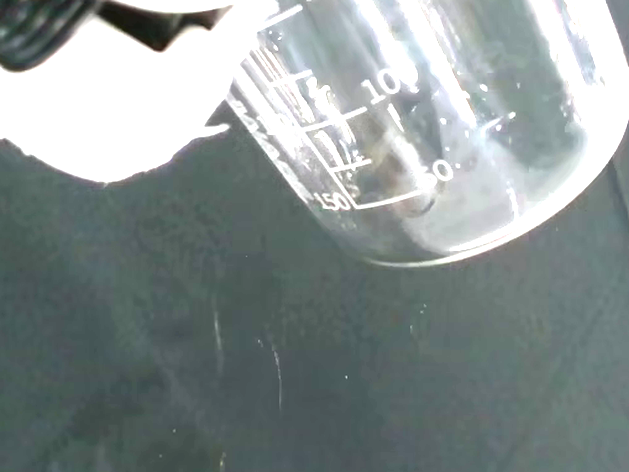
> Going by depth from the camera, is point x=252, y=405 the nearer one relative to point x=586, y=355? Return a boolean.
true
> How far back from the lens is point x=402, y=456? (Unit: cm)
38.7 cm
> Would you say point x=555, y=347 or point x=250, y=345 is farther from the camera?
point x=555, y=347
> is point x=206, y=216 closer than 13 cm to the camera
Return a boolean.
false
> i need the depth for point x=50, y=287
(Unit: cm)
25.5 cm
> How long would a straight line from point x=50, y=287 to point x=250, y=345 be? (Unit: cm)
9.1 cm
